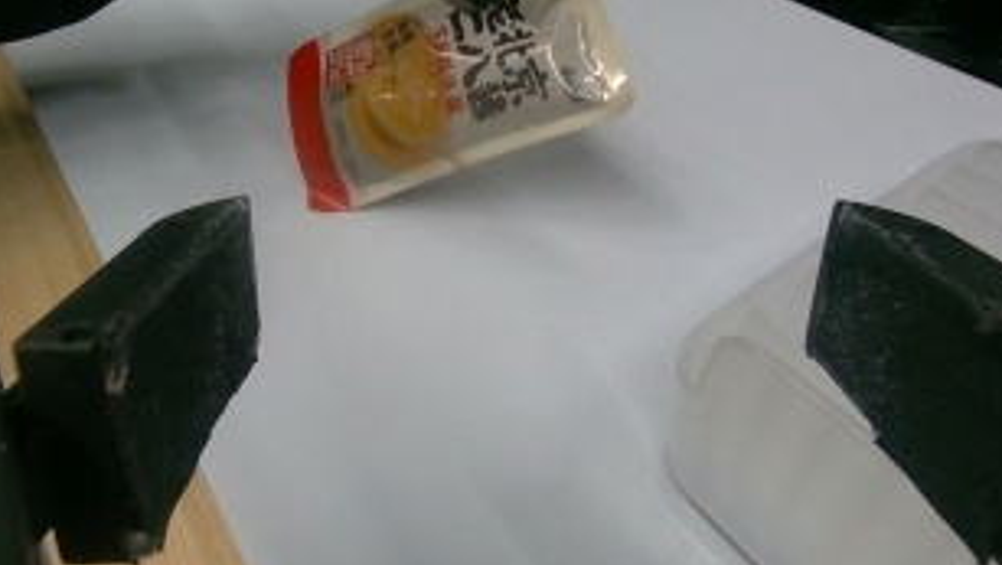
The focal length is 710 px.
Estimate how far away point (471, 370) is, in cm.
27.6
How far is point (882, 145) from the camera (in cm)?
39.5
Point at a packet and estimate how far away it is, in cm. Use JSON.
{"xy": [445, 83], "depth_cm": 32.8}
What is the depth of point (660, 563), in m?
0.22
